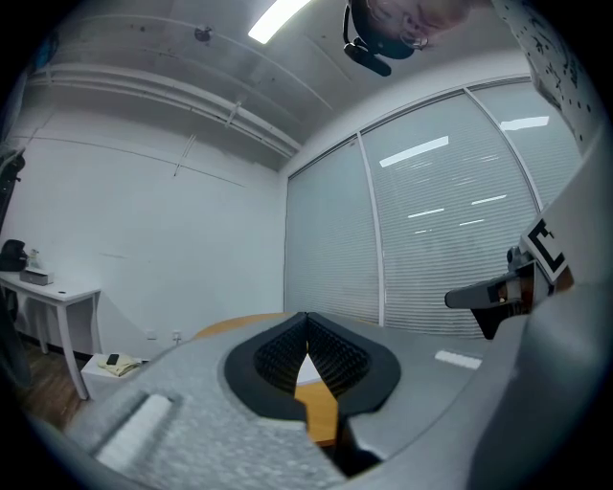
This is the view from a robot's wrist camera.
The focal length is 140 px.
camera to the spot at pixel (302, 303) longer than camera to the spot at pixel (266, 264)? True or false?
false
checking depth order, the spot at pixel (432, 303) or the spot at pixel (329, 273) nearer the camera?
the spot at pixel (432, 303)
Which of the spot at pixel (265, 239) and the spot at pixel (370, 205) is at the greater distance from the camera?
the spot at pixel (265, 239)
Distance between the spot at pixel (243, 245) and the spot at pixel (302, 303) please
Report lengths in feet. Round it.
~3 feet
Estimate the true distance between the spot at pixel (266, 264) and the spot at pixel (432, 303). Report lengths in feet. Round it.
~6 feet
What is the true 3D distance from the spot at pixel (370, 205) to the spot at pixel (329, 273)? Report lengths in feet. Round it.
~2 feet
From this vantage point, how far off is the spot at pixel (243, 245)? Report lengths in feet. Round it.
~5 feet
